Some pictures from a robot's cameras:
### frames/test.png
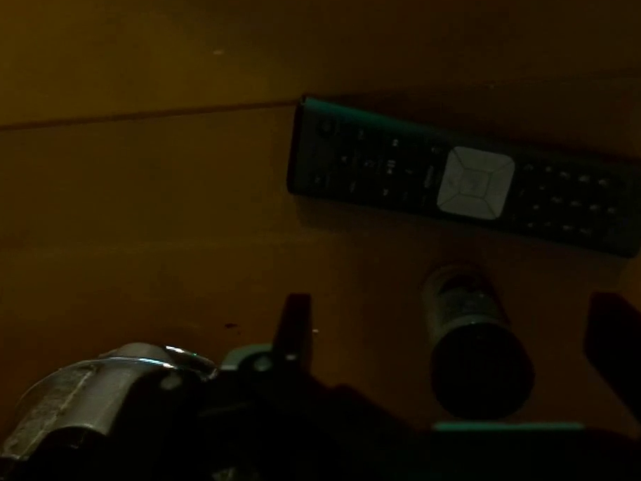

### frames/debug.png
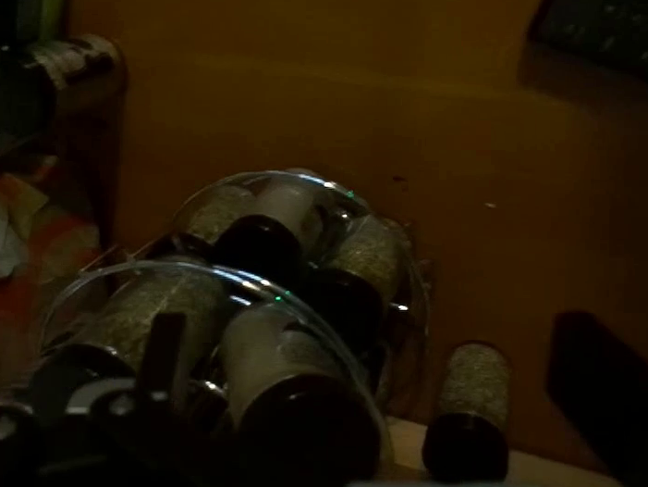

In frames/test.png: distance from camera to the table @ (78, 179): 31.3 cm
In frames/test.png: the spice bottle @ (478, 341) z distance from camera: 21.9 cm
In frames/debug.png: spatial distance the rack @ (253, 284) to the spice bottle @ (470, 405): 15.7 cm
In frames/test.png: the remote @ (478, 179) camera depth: 25.9 cm
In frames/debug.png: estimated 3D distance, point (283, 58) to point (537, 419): 27.7 cm
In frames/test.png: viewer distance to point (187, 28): 27.6 cm
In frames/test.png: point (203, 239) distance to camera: 31.6 cm
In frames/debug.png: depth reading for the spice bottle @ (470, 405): 37.9 cm
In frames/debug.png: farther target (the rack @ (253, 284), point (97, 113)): Point (97, 113)
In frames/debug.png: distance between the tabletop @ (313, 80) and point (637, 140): 17.5 cm
